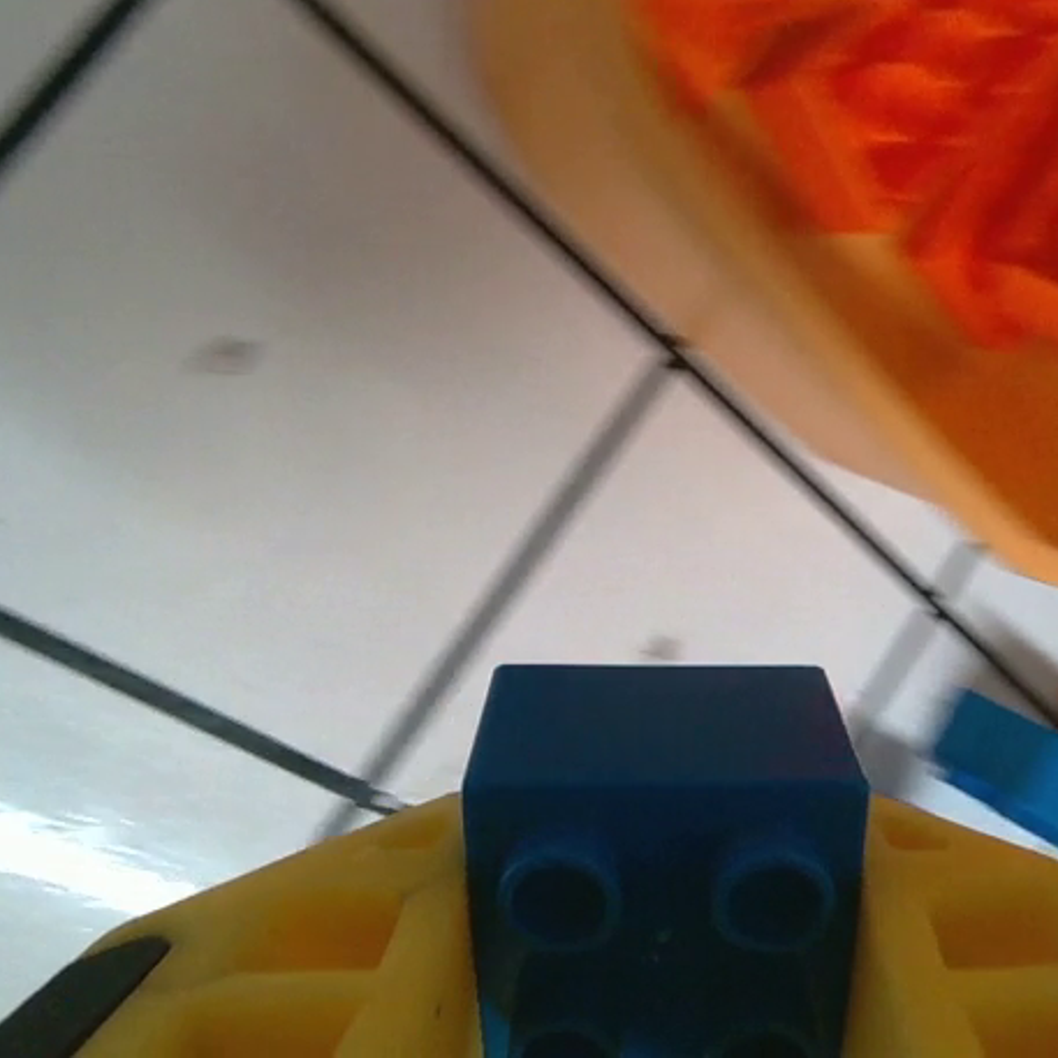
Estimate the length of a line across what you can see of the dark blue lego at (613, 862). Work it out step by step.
True span ≈ 2.9 cm
Edge pixels: (466, 862), (862, 862)
Span in the image = 862 - 466 = 396 px
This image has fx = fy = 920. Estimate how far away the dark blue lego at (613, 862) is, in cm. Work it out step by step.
Depth = focal length * true span / span in the image = 920 * 2.9 / 396 = 6.7 cm
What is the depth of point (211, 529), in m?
0.14
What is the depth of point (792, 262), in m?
0.18
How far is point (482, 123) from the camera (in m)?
0.15
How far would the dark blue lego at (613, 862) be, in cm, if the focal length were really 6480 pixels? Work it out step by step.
Depth = focal length * true span / span in the image = 6480 * 2.9 / 396 = 47.5 cm
